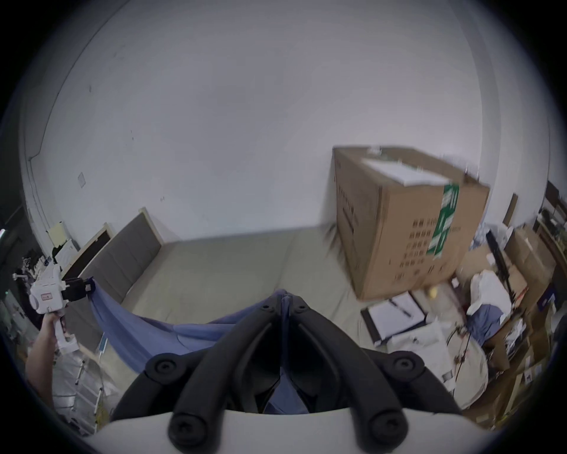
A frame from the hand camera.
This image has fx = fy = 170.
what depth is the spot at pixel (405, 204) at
around 37.2 centimetres
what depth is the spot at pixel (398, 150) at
around 71.2 centimetres
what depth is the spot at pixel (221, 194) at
around 105.4 centimetres
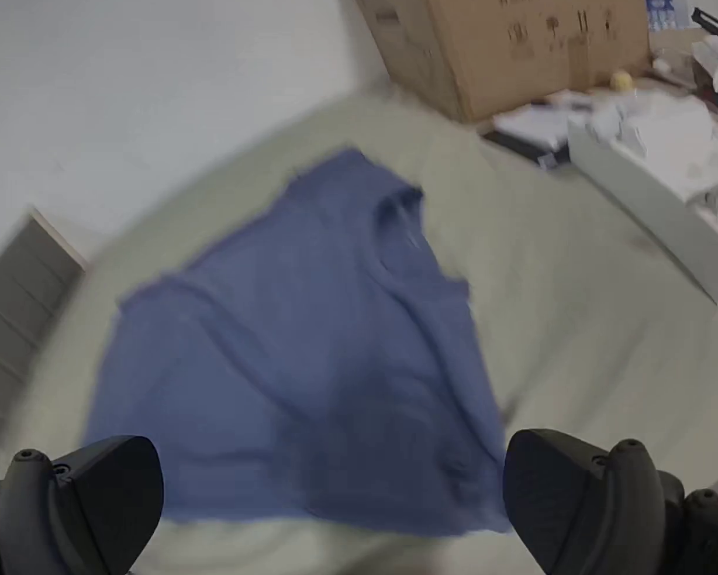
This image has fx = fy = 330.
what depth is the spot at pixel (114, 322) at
around 61.4 centimetres
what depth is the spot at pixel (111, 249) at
around 111.2 centimetres
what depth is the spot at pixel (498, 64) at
around 46.1 centimetres
